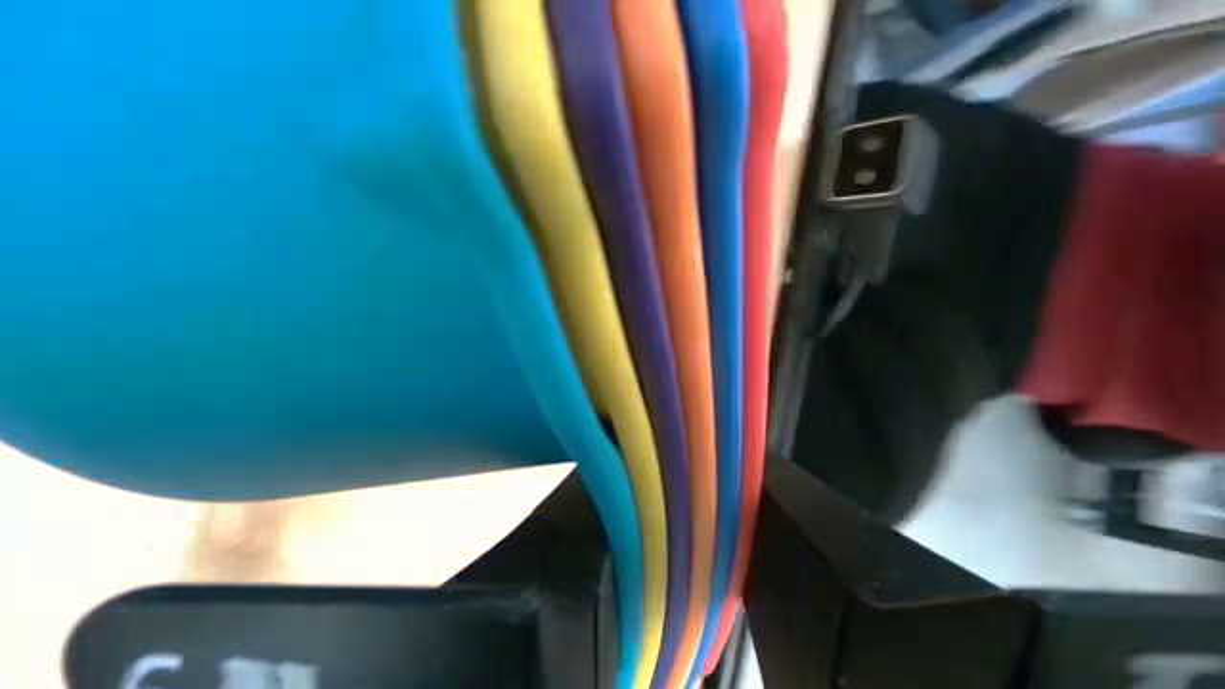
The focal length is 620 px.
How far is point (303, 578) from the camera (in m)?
0.194
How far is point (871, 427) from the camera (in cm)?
42.5
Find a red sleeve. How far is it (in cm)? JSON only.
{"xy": [1124, 366], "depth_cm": 59.7}
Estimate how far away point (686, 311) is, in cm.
6.7
